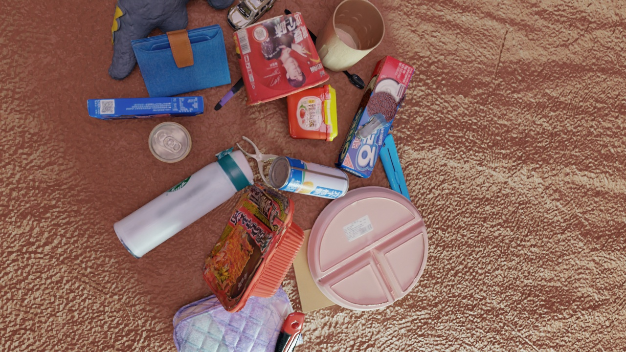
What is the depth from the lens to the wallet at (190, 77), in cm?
68.6
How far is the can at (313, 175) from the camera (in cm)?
73.6
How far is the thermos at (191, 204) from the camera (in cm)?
71.0
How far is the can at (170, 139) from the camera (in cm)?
67.4
